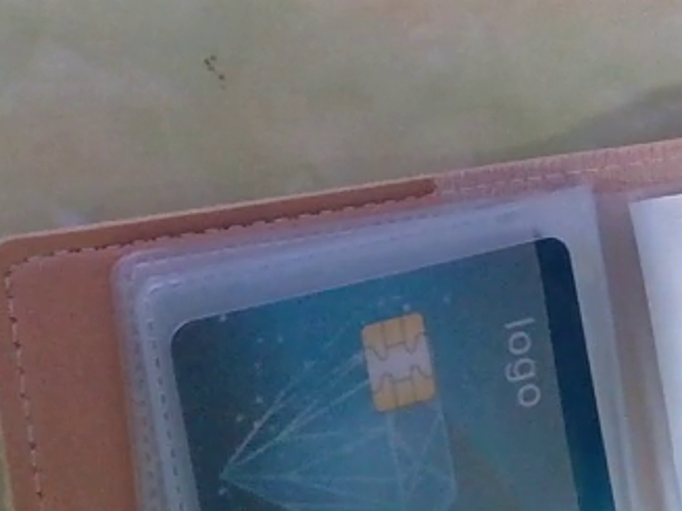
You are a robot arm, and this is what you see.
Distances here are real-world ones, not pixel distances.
The Euclidean distance from the spot at pixel (372, 418) to the spot at pixel (278, 222) measures 3cm.
In camera coordinates, the spot at pixel (457, 353) has a depth of 11cm.
A straight line from the spot at pixel (311, 499) to the spot at pixel (220, 249) would be 3cm long.
The estimated depth of the spot at pixel (220, 249) from the camera is 10cm.
